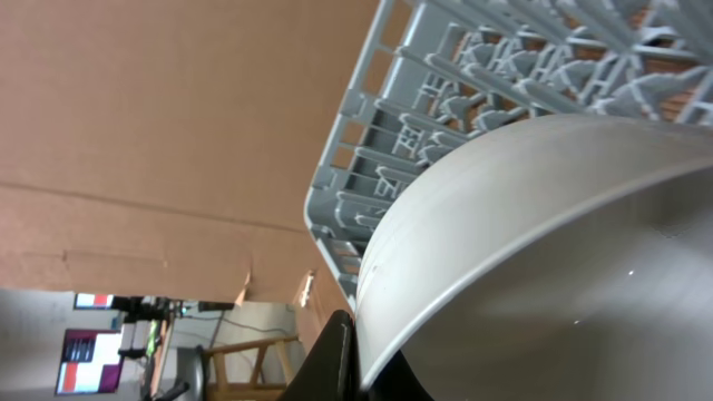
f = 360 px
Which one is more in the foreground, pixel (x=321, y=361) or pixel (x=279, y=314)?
pixel (x=321, y=361)
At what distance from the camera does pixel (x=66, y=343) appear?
2.19m
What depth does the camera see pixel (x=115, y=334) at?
2.27m
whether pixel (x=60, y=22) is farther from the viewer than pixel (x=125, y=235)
no
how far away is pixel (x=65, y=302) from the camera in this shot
2.43m
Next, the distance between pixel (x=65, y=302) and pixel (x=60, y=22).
2.82m
